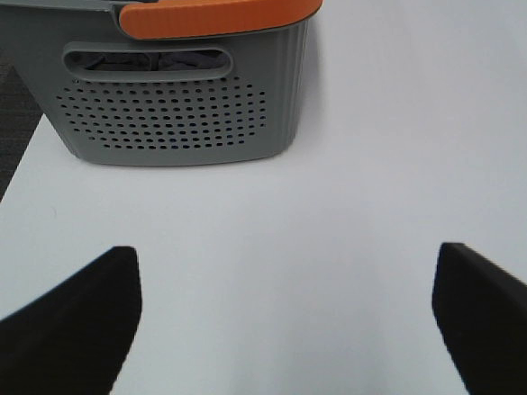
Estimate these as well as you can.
Prompt: Advance the TCP 18 centimetres along its approach direction: would it remain short of the basket at (229,112)? Write 1 for yes and 0 for no.
Response: 1

Prompt: The basket at (229,112), left or right of the fingertips, and how much (cm)?
Response: Left 4.5 centimetres

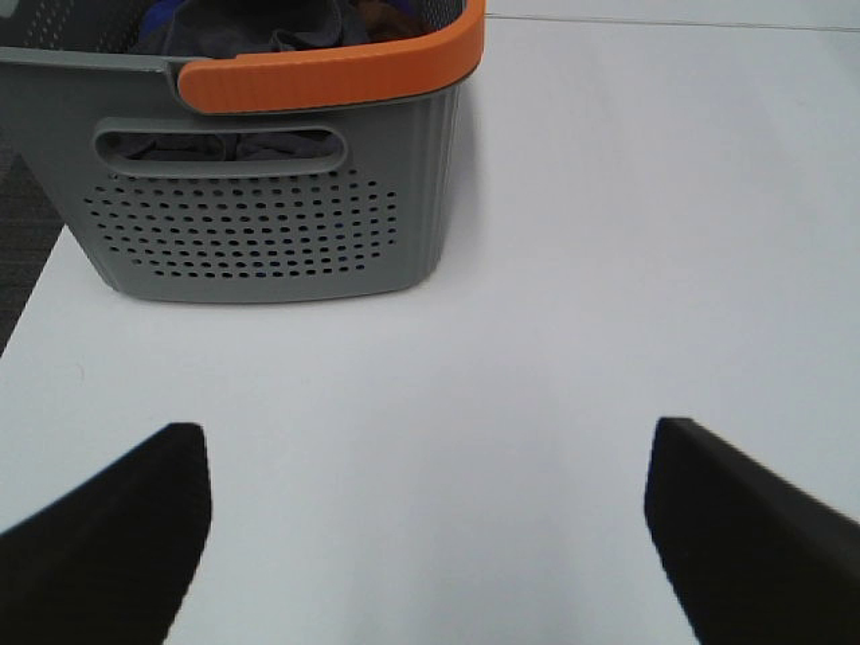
Prompt: Advance the TCP 20 centimetres along its approach direction: would it remain short of the basket at (344,222)? Write 1 for yes and 0 for no.
Response: 1

Prompt: The basket at (344,222), left or right of the fingertips, and how much (cm)?
Response: Left 4.3 centimetres

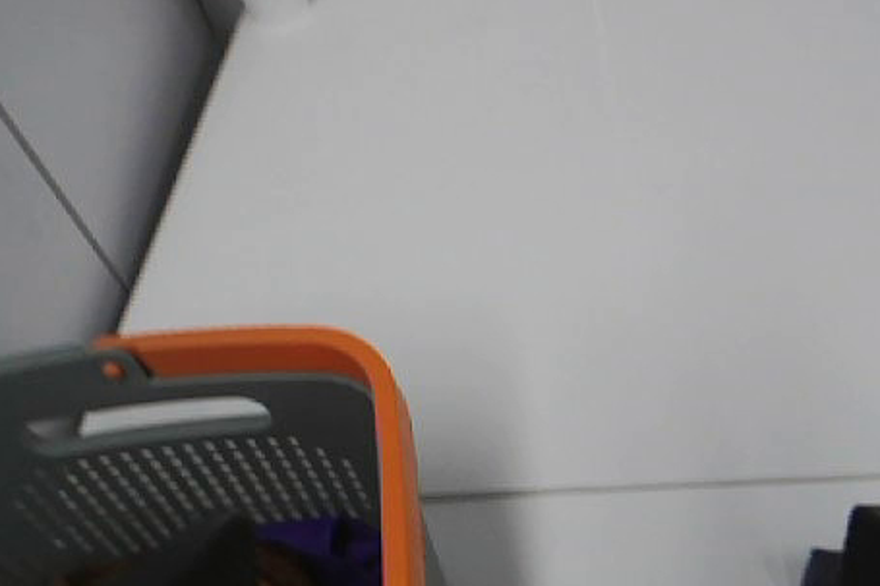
Prompt: Advance the TCP 23 centimetres along its approach direction: would it remain short of the basket at (39,499)? Write 1 for yes and 0 for no.
Response: 1

Prompt: The basket at (39,499), left or right of the fingertips, and how much (cm)?
Response: Left 24.7 centimetres

